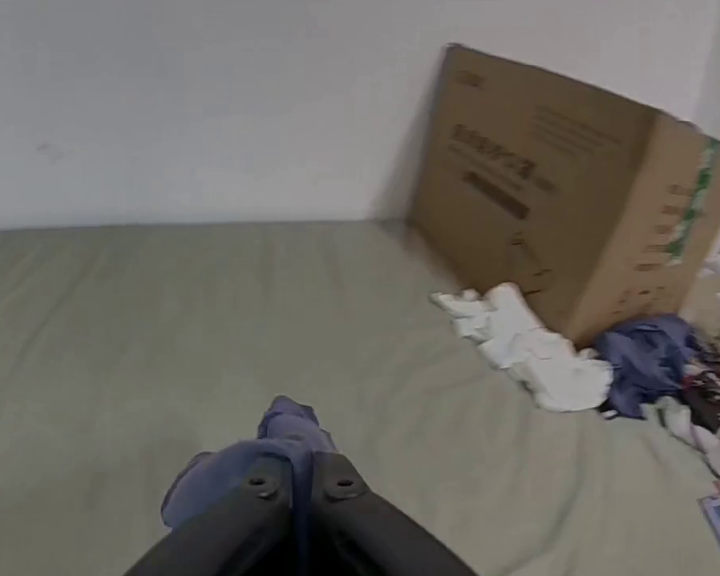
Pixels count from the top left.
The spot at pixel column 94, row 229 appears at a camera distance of 88.5 cm.
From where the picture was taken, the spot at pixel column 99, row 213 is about 90.7 cm away.
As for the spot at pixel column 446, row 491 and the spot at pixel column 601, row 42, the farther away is the spot at pixel column 601, row 42.
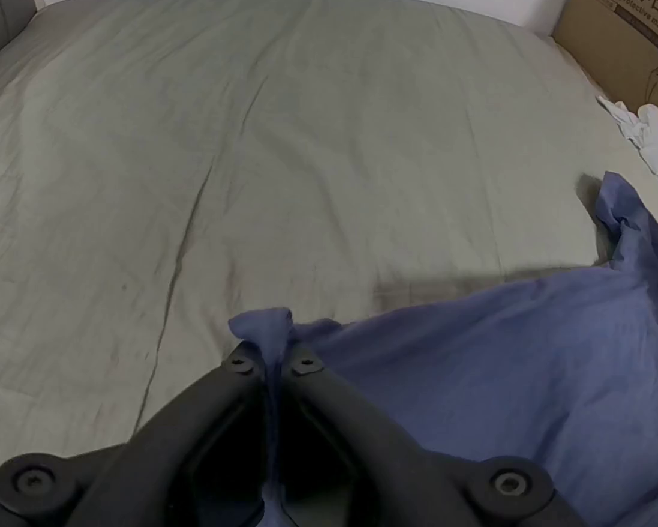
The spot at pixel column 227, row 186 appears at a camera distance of 28.3 cm.
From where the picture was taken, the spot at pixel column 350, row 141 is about 33.9 cm away.
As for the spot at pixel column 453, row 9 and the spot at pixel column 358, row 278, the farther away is the spot at pixel column 453, row 9.
